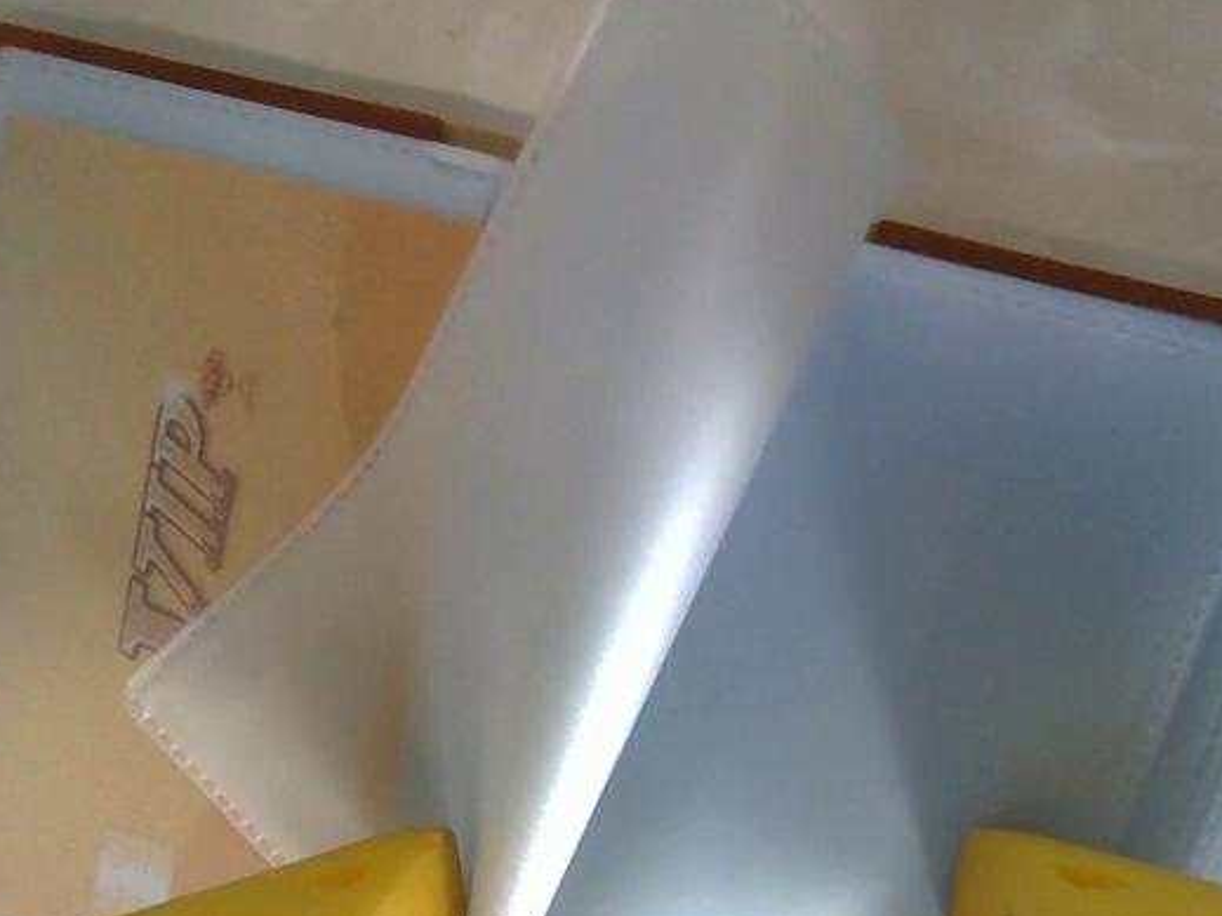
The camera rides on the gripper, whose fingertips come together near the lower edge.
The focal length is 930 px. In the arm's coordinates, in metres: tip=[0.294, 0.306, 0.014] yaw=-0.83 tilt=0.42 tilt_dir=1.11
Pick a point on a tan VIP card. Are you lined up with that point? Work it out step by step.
Tan VIP card: at (187, 455)
Spot straight below the gripper: (722, 875)
Gap right in the picture ~ -0.054 m
Gap up in the picture ~ 0.042 m
Picture right, in the arm's axes = (cos(yaw), sin(yaw)) = (cos(-0.83), sin(-0.83)) = (0.675, -0.738)
Picture up, in the arm's axes = (-sin(yaw), cos(yaw)) = (0.738, 0.675)
Move = gap right * picture right + gap up * picture up = -0.054 * (0.675, -0.738) + 0.042 * (0.738, 0.675) = (-0.005, 0.068) m
New position = tip + move = (0.294, 0.306) + (-0.005, 0.068) = (0.289, 0.374) m
Length of the move = sqrt((-0.005)**2 + 0.068**2) = 0.068 m
Lined up (within 0.02 m)? 0.068 >= 0.02, so no
